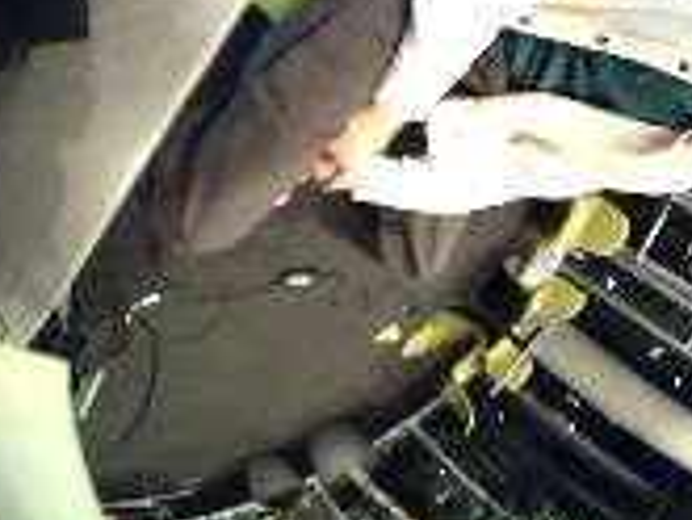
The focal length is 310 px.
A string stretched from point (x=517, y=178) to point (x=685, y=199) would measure 3.05 m.
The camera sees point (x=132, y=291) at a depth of 1.03 m.
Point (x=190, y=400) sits 1.60 m from the camera.
